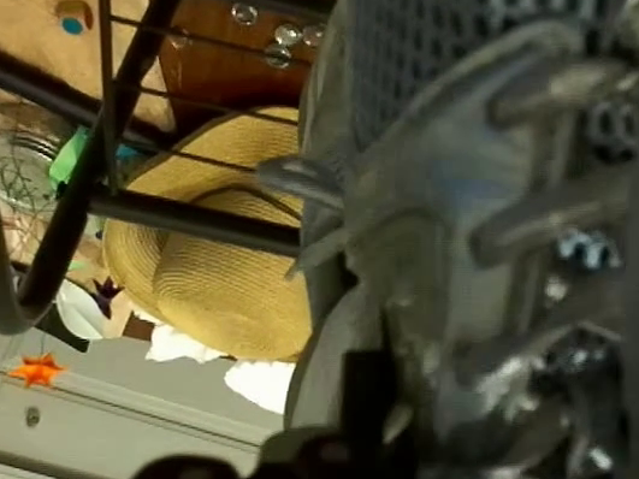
straw hat (x, y): (224, 279)
the spot at (626, 90) z distance from camera: 12.3 centimetres
the spot at (39, 296) range from camera: 34.8 centimetres
